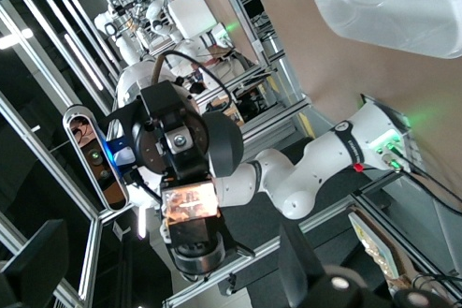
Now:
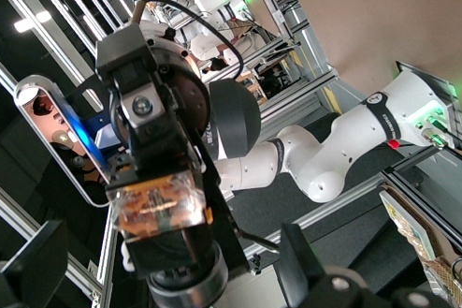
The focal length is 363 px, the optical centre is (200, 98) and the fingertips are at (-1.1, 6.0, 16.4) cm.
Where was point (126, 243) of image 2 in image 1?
[168, 225]
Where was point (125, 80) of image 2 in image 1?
[168, 123]
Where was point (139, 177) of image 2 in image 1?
[180, 184]
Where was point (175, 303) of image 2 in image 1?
[192, 266]
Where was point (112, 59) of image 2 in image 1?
[160, 108]
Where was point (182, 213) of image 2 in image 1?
[205, 208]
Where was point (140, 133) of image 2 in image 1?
[177, 157]
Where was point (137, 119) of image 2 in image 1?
[176, 148]
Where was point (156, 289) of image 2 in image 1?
[180, 257]
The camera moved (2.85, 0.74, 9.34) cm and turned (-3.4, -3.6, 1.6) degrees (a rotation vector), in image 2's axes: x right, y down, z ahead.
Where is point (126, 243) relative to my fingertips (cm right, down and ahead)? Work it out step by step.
In image 1: (168, 225)
Lens distortion: small
Corrected for the turn = (168, 225) rotated by (3.4, 3.6, -1.6) degrees = (194, 201)
Shift in x = 194 - 126 = 68 px
Pixels from centre = 194 - 200 = -6 px
Depth = (focal length * move right - pixels from centre * move ahead) / shift = (363 * 2.85 - (-6) * 9.34) / 68 = (1034.55 - (-56.04)) / 68 = 1090.59 / 68 = 16.0 cm
Right of the camera = (x - centre x) * depth / focal length = (126 - 200) * 16.0 / 363 = -3.3 cm
Down from the camera = (y - centre y) * depth / focal length = (243 - 98) * 16.0 / 363 = 6.4 cm
From the fingertips = (right, down, depth) - fingertips = (-3.3, 6.4, 16.0) - (-1.1, 6.0, 16.4) = (-2.2, 0.4, -0.4) cm
Between the fingers? maybe
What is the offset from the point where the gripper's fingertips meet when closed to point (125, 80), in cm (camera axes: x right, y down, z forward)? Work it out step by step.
In image 1: (168, 123)
Lens distortion: small
Corrected for the turn = (168, 123) rotated by (3.4, 3.6, -1.6) degrees = (191, 102)
Shift in x = 191 - 125 = 66 px
Pixels from centre = 191 - 200 = -9 px
Depth = (focal length * move right - pixels from centre * move ahead) / shift = (363 * 2.85 - (-9) * 9.34) / 66 = (1034.55 - (-84.06)) / 66 = 1118.61 / 66 = 16.9 cm
Right of the camera = (x - centre x) * depth / focal length = (125 - 200) * 16.9 / 363 = -3.5 cm
Down from the camera = (y - centre y) * depth / focal length = (80 - 98) * 16.9 / 363 = -0.8 cm
From the fingertips = (right, down, depth) - fingertips = (-3.5, -0.8, 16.9) - (-1.1, 6.0, 16.4) = (-2.4, -6.8, 0.5) cm
Between the fingers? no
